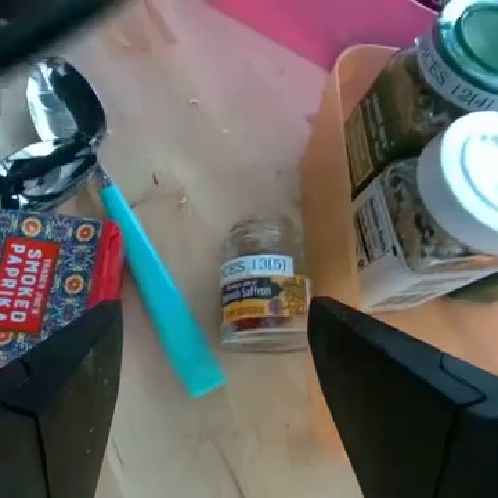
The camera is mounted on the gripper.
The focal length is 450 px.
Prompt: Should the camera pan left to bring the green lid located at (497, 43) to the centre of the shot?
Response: no

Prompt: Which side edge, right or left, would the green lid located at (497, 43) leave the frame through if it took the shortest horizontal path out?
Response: right

